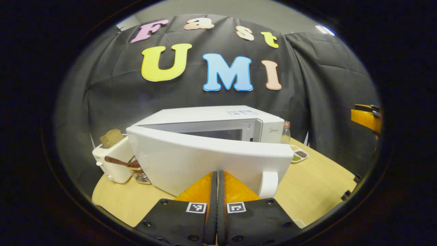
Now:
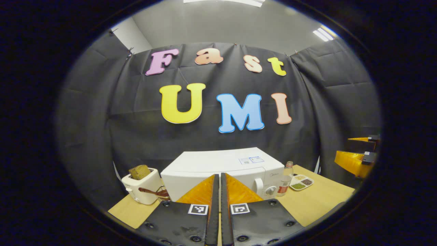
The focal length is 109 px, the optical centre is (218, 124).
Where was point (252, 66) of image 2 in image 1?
[244, 34]
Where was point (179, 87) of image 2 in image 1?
[163, 48]
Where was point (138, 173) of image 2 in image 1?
[109, 140]
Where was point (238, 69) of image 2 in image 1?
[229, 35]
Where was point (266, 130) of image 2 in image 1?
[255, 94]
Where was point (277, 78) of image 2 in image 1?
[269, 49]
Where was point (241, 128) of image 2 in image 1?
[228, 87]
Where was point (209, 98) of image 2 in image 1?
[194, 58]
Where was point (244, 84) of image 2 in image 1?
[234, 48]
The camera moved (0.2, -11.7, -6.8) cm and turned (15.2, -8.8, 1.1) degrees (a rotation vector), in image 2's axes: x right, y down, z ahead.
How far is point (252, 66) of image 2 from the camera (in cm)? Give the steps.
In image 1: (244, 34)
Lens distortion: too large to triangulate
Estimated depth: about 87.2 cm
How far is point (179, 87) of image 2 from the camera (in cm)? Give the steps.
In image 1: (163, 48)
Lens distortion: too large to triangulate
Estimated depth: about 75.6 cm
